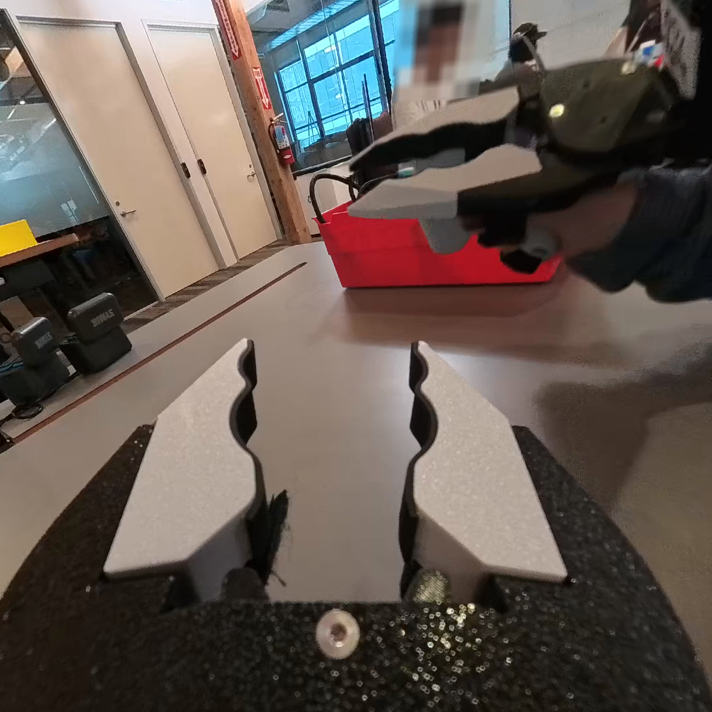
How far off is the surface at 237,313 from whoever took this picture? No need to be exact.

Around 57 centimeters.

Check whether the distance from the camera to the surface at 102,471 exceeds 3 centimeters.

Yes.

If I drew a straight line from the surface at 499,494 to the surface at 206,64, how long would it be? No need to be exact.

Around 571 centimeters.

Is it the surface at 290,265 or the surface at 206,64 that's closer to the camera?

The surface at 290,265.

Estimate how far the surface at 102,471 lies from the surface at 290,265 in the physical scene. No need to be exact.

Around 72 centimeters.

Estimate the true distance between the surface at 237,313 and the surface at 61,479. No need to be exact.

Around 33 centimeters.

